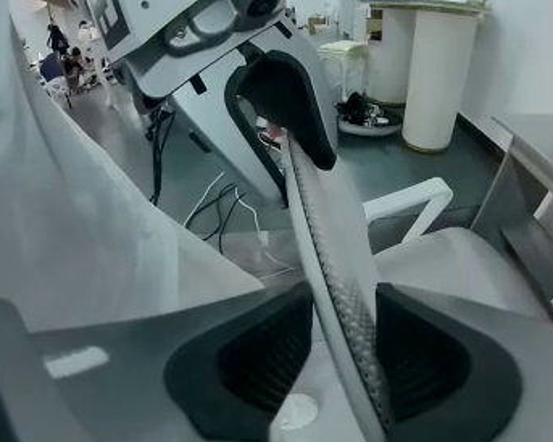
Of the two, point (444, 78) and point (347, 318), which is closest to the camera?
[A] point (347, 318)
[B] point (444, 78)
[A]
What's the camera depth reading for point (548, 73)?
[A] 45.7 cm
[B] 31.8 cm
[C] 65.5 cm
[A]
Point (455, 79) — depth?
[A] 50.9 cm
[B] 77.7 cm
[B]
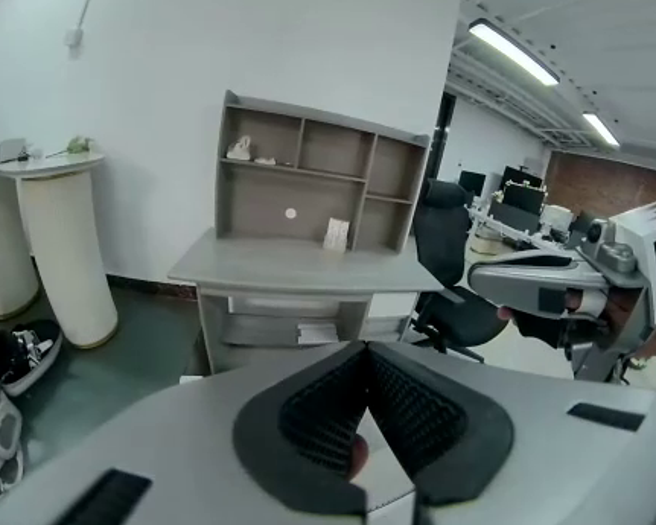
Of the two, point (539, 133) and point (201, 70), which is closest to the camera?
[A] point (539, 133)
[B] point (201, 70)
[B]
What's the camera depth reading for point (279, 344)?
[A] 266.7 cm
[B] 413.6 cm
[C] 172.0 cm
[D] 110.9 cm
[D]
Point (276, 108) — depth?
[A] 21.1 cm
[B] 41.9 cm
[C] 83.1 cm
[C]
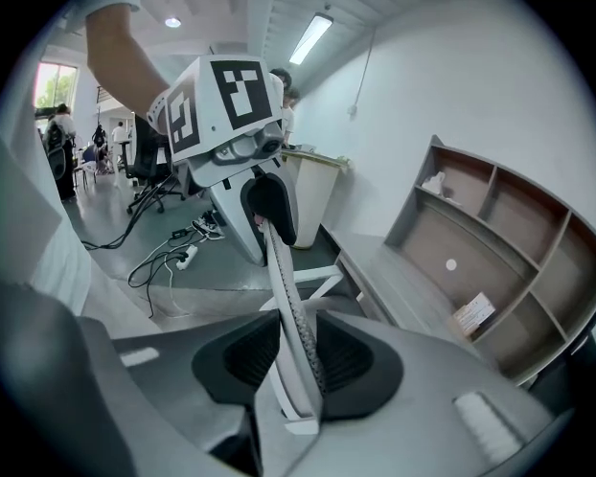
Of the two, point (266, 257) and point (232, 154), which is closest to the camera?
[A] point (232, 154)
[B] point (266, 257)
[A]
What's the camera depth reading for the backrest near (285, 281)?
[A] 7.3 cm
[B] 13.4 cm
[B]
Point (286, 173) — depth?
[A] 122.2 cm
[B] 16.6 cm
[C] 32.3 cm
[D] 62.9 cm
[B]
